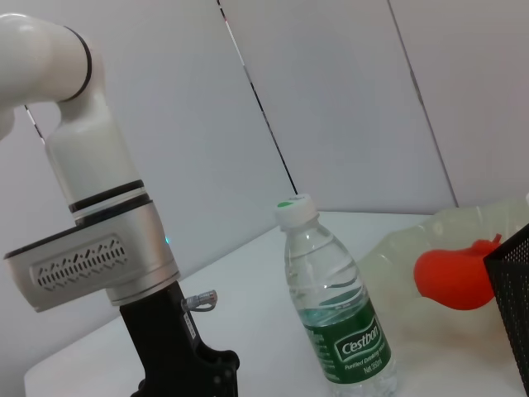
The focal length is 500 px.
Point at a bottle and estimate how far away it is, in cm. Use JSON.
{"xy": [335, 323], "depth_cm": 38.6}
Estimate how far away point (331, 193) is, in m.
0.968
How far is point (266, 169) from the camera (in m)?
1.036
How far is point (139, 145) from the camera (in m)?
0.914
